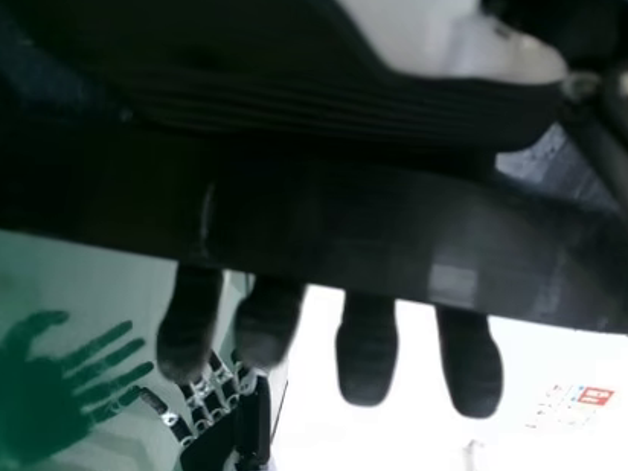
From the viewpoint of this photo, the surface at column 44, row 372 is 320mm away.
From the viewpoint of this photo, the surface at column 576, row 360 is 1068mm away.
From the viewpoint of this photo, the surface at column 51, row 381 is 330mm away.
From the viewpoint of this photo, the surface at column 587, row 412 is 1163mm away.
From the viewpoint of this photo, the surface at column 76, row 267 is 339mm away.
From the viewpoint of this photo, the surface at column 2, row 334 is 268mm away.
